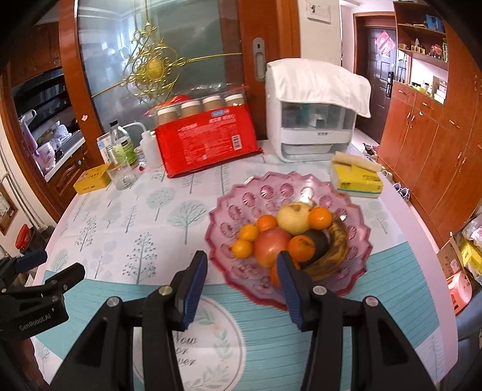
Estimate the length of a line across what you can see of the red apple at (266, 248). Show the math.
Physical span ~ 6.4 cm
Endpoints: (256, 261), (283, 229)
Span in pixels = sqrt((283 - 256)**2 + (261 - 229)**2) = 42 px
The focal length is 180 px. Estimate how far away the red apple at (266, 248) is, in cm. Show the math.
Distance = focal length * physical span / span in pixels = 180 * 6.4 / 42 = 27.4 cm
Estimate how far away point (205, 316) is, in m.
0.252
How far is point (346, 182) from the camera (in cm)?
38.5
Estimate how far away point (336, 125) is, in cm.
43.4
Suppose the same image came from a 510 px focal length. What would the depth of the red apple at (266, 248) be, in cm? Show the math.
Distance = focal length * physical span / span in pixels = 510 * 6.4 / 42 = 77.7 cm
